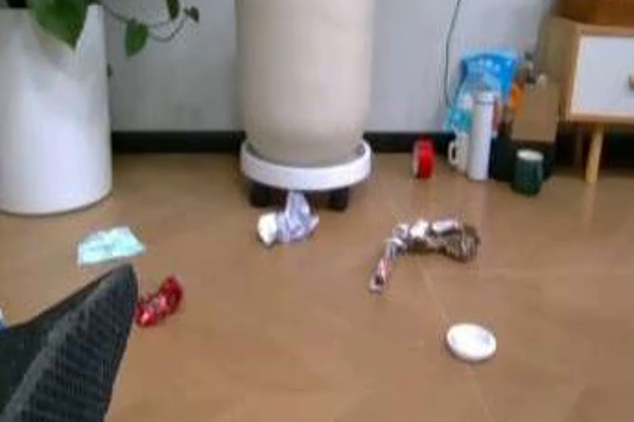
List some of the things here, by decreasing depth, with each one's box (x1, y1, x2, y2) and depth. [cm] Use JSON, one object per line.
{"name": "white bottle", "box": [466, 90, 498, 181], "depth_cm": 193.3}
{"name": "crumpled white paper", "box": [256, 192, 319, 247], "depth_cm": 153.6}
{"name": "red crushed can", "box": [135, 276, 184, 328], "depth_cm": 119.0}
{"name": "white round lid", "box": [446, 322, 498, 363], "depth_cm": 114.6}

